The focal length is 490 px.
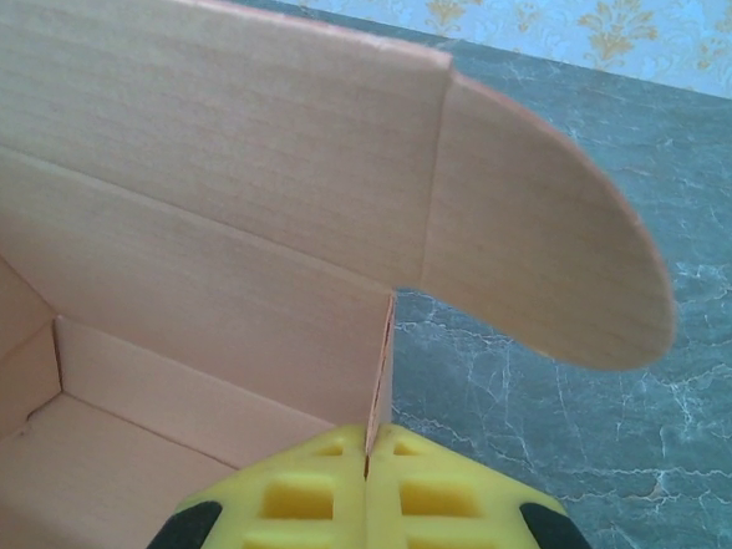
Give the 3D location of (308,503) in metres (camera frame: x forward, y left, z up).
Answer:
(0.072, 0.009, -0.034)

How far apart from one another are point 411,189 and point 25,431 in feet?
0.610

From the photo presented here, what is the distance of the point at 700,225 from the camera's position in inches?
11.34

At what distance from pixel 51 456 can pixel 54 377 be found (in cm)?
2.9

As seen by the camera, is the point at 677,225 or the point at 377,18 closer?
the point at 677,225

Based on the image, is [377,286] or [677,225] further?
[677,225]

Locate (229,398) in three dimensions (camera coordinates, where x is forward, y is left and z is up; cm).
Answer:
(16.7, 4.7, -4.2)

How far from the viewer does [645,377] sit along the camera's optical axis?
0.223m

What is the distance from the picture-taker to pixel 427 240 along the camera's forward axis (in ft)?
0.264

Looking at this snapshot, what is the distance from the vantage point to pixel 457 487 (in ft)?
0.232

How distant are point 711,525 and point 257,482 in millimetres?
196

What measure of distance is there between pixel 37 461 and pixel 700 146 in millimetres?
425

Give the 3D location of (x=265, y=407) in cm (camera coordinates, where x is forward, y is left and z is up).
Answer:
(16.3, 3.3, -4.4)

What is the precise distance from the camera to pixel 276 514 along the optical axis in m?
0.072

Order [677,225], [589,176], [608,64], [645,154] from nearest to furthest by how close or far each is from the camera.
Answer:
[589,176] < [677,225] < [645,154] < [608,64]

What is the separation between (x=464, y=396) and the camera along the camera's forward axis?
0.705 feet

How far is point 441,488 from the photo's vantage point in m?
0.071

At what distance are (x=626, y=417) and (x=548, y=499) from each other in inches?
6.80

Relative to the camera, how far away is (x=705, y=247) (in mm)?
277

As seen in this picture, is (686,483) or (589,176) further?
(686,483)

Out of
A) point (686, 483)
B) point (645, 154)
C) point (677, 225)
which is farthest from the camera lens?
point (645, 154)

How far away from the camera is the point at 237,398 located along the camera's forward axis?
0.166 metres

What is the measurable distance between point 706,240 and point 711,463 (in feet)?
0.459
